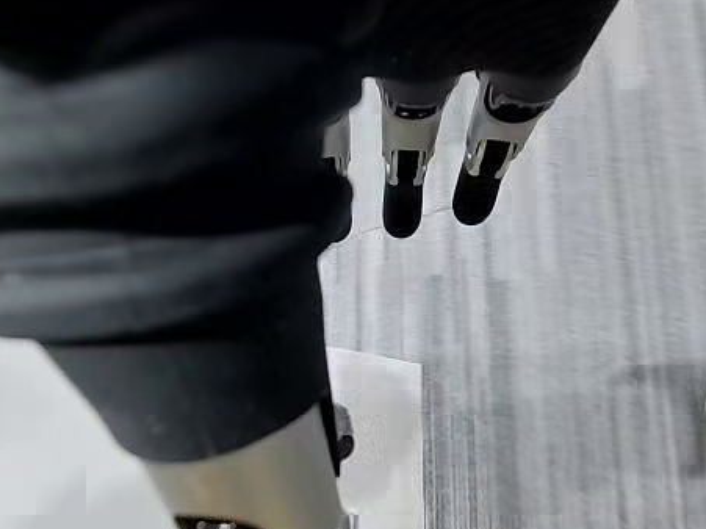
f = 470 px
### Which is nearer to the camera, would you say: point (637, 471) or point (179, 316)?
point (179, 316)

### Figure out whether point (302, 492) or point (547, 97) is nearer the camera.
point (302, 492)

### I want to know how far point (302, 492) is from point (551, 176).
61cm

